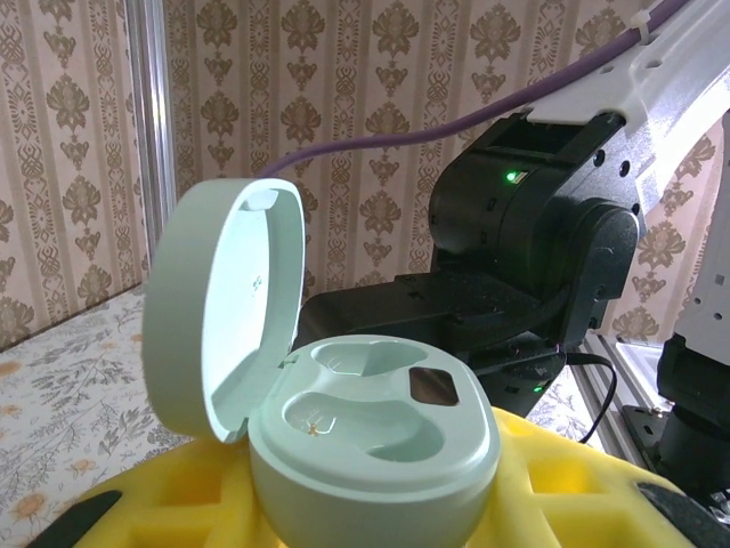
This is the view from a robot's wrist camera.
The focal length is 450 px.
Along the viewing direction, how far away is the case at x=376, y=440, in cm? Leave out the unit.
6.7

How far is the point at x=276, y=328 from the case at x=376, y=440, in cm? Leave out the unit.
4.1

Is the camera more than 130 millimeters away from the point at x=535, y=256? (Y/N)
Y

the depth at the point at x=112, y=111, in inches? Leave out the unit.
26.9

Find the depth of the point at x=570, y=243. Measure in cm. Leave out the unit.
16.7

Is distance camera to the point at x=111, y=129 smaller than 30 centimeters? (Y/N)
N

